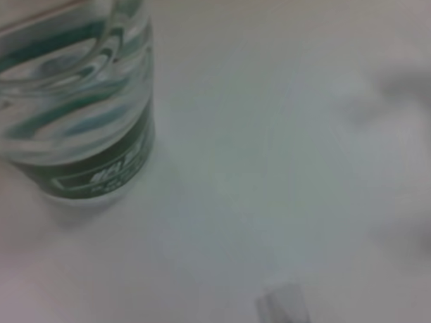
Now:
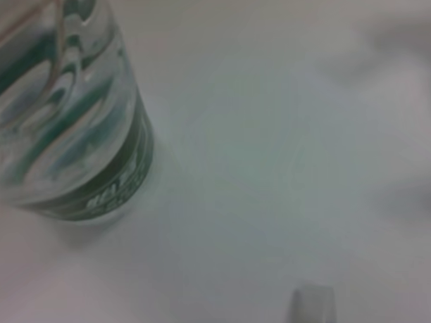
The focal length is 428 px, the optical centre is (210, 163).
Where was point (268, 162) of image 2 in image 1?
[257, 167]
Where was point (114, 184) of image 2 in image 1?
[120, 162]
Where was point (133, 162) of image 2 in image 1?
[139, 144]
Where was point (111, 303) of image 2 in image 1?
[94, 284]
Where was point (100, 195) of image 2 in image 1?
[105, 171]
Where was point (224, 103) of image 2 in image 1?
[221, 107]
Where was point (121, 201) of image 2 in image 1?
[119, 183]
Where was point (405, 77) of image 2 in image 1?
[387, 104]
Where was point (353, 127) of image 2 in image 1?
[337, 143]
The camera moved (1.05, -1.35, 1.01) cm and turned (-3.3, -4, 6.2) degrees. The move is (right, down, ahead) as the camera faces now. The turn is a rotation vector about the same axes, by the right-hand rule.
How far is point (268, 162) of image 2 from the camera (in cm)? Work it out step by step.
In image 1: (257, 167)
Lens distortion: small
Corrected for the turn = (257, 167) rotated by (3.3, 4, -6.2) degrees = (286, 135)
Shift in y = 135 - 162 = -27 px
Pixels from centre = 135 - 163 = -28 px
Depth = (focal length × move down - pixels from centre × move ahead) / shift = (428 × (-1.35) - (-28) × 1.01) / (-27) = (-577.8 - (-28.28)) / (-27) = -549.52 / (-27) = 20.4 cm
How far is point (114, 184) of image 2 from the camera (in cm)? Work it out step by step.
In image 1: (120, 162)
Lens distortion: small
Corrected for the turn = (120, 162) rotated by (3.3, 4, -6.2) degrees = (150, 146)
Shift in y = 146 - 184 = -38 px
Pixels from centre = 146 - 163 = -17 px
Depth = (focal length × move down - pixels from centre × move ahead) / shift = (428 × (-1.35) - (-17) × 1.01) / (-38) = (-577.8 - (-17.17)) / (-38) = -560.63 / (-38) = 14.8 cm
